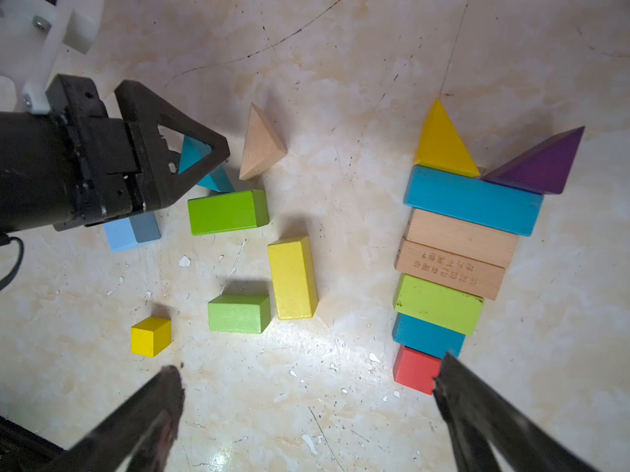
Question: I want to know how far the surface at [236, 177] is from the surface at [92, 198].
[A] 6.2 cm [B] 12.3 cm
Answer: B

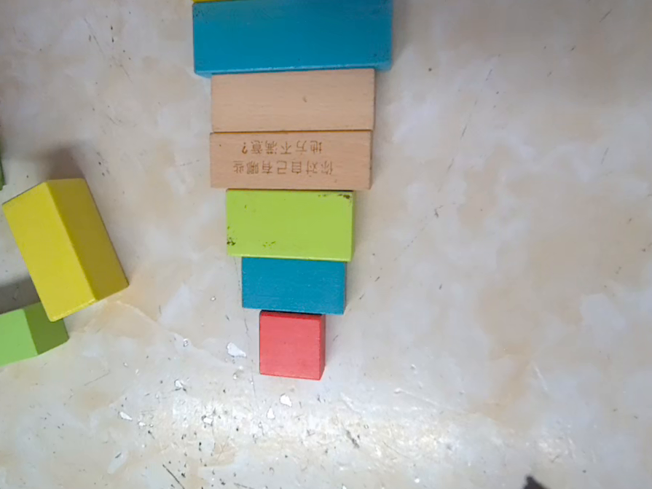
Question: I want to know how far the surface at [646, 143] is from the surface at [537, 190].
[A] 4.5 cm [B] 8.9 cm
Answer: A

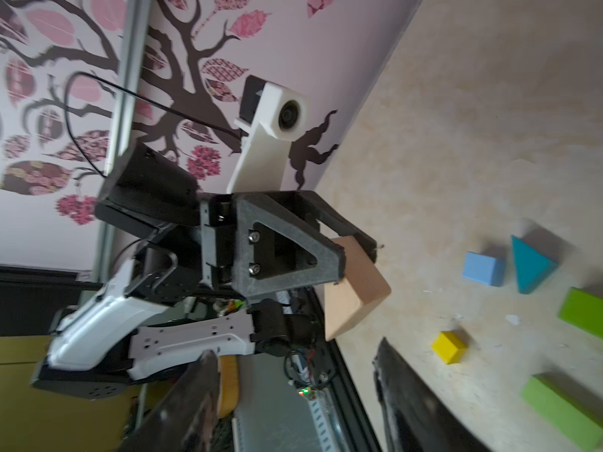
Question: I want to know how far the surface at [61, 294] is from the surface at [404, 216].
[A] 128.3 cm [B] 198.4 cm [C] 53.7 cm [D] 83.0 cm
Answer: D

